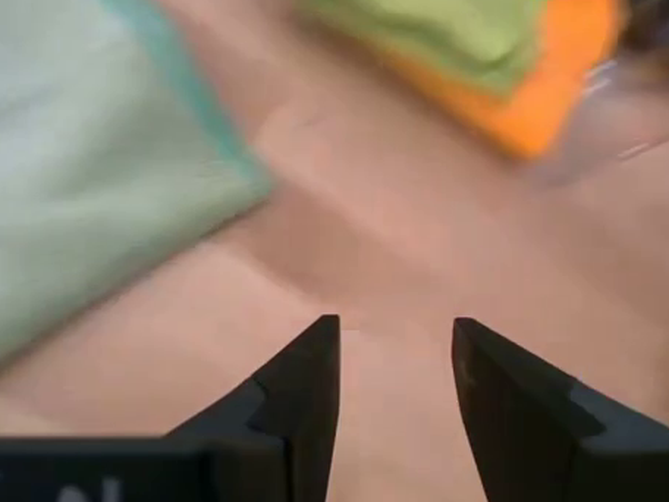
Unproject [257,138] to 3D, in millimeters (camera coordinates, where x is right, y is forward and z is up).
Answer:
(-39, 246, 57)

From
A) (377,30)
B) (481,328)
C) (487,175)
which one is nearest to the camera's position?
(481,328)

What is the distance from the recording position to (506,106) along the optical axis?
0.874ft

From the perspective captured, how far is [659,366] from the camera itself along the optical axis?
279 mm

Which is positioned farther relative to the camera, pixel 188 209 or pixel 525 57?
pixel 525 57

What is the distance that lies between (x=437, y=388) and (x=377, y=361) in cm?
3.4

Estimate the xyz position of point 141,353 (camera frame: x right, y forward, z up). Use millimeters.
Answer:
(-79, 200, -42)

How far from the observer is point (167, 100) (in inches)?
9.33

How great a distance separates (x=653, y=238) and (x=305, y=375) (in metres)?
0.326

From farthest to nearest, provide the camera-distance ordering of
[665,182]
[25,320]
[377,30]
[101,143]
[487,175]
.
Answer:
[665,182] → [487,175] → [377,30] → [101,143] → [25,320]

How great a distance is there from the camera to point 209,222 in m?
0.225

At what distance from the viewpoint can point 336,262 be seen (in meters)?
0.238

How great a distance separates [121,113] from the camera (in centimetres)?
22.8

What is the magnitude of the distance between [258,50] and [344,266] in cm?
12.8

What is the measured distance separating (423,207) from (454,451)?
0.126 m

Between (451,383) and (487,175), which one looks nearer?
(451,383)

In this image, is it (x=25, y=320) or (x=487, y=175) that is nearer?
(x=25, y=320)

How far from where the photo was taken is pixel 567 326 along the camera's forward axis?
0.267 metres

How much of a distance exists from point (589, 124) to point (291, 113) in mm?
209

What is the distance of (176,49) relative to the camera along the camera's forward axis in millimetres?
248

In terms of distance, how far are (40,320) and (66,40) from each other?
5.24 inches

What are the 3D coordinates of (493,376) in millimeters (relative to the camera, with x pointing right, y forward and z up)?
(27, 80, -21)

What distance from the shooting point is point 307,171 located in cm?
24.9
